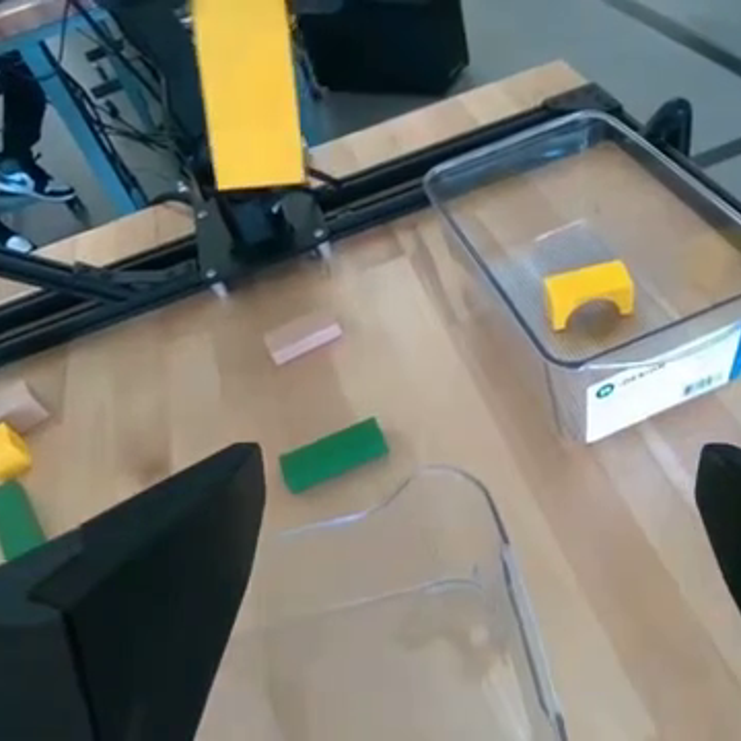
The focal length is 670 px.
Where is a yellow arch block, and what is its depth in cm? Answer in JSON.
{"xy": [593, 295], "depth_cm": 48.9}
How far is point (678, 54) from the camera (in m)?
2.39
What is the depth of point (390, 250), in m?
0.62
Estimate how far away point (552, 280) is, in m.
0.50
